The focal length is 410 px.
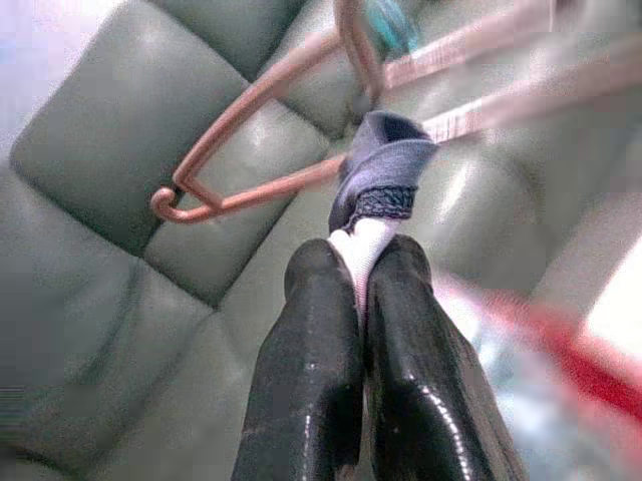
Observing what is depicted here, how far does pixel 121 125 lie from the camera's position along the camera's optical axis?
89.3cm

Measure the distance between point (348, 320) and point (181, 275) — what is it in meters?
0.958

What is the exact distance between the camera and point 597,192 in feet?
2.985

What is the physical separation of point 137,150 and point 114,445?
0.668 m

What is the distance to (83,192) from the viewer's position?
0.899 m

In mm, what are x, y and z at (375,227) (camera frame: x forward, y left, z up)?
(84, -11, 3)

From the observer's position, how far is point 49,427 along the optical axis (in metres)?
0.872

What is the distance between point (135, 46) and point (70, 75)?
154 millimetres

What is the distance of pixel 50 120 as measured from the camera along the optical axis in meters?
0.875

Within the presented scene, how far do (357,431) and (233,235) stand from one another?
899mm

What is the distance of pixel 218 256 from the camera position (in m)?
0.940

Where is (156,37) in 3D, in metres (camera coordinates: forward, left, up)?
(0.915, 0.382, 0.468)

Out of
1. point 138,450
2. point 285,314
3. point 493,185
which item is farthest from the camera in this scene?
point 138,450

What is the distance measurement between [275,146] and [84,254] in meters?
0.501

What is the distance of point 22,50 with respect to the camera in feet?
2.945

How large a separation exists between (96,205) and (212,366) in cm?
45.3

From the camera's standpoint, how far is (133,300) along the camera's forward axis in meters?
0.933

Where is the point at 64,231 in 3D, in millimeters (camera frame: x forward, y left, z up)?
(901, 585, 19)

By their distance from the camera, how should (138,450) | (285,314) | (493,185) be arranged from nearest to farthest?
1. (285,314)
2. (493,185)
3. (138,450)

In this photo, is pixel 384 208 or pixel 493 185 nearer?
pixel 384 208

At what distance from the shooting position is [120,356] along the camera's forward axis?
0.899 meters

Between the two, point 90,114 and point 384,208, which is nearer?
point 384,208
